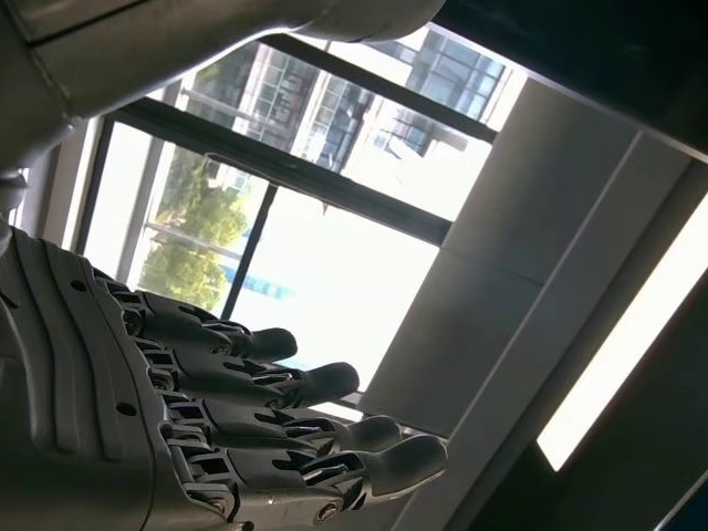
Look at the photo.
Give the depth of pixel <445, 374> relative to the camera.
(a) 0.2m (b) 0.9m (c) 1.9m (d) 0.4m
Answer: (c)
Give the depth of pixel <303, 308> relative to the camera.
(a) 2.1m (b) 3.5m
Answer: (a)
Give the depth of pixel <176, 239> relative to the camera.
(a) 4.4m (b) 0.9m (c) 2.0m (d) 0.4m
Answer: (c)
Give the depth of pixel <144, 230> relative to the camera.
(a) 4.2m (b) 2.0m
Answer: (b)
Give the depth of pixel <448, 75> relative to the camera.
(a) 0.6m (b) 1.9m (c) 1.3m (d) 0.9m
Answer: (b)
Give the depth of pixel <391, 233> relative to the camera.
(a) 4.3m (b) 9.5m (c) 2.0m (d) 0.9m
Answer: (c)
Estimate the real-world distance between pixel <144, 230> and pixel <303, 308>.
(a) 0.2m (b) 0.4m (c) 0.8m (d) 1.4m
Answer: (c)
